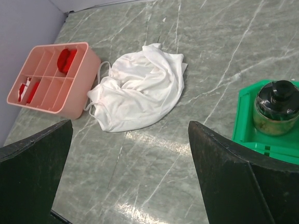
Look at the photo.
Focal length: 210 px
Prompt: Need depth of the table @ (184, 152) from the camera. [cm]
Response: Approximately 43.9 centimetres.

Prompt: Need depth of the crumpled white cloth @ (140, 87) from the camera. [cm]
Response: Approximately 53.4 centimetres.

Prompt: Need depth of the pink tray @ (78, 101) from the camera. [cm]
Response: Approximately 60.0 centimetres.

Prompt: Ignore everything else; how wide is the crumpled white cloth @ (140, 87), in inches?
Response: Maybe 12.3 inches.

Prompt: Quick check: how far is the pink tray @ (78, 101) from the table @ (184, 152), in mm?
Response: About 337 millimetres.

